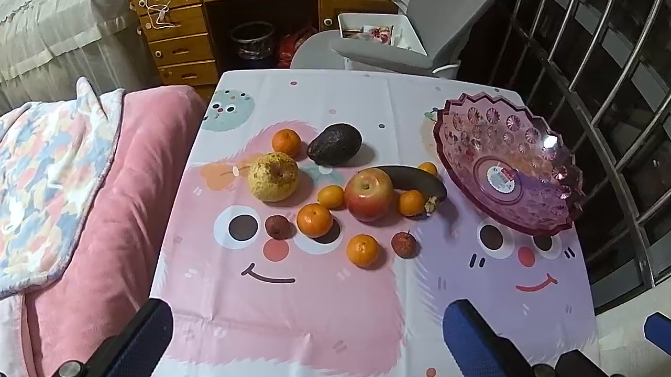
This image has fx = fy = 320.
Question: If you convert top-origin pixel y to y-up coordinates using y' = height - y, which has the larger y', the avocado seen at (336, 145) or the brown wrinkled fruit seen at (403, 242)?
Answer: The avocado

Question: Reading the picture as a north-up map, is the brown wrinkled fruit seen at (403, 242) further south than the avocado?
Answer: Yes

